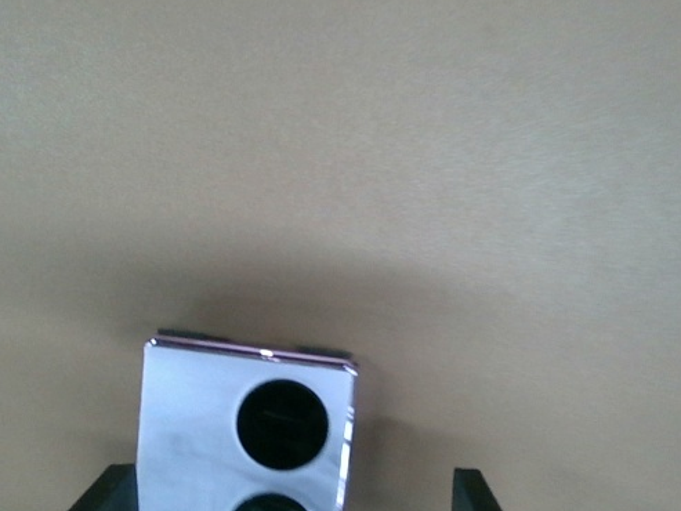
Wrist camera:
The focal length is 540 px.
### The small lilac-white phone located at (188, 471) is how far from the camera? I need it in cm.
Approximately 17.7cm.

### What is the distance between the camera and point (268, 319)? I need it in cm.
19.4cm, roughly.

### Would you say point (24, 10) sits under 30cm away from the camera? True or false?
True.

### What's the distance to point (375, 270) from the camera position? I need it in cm.
Roughly 19.0cm from the viewpoint.

### Please determine how far apart point (445, 243) and the small lilac-white phone located at (188, 471) are. I need it in cm.
My estimate is 11.8cm.

### Need depth of point (600, 310) from the camera. I need it in cm.
I'd say 18.4cm.

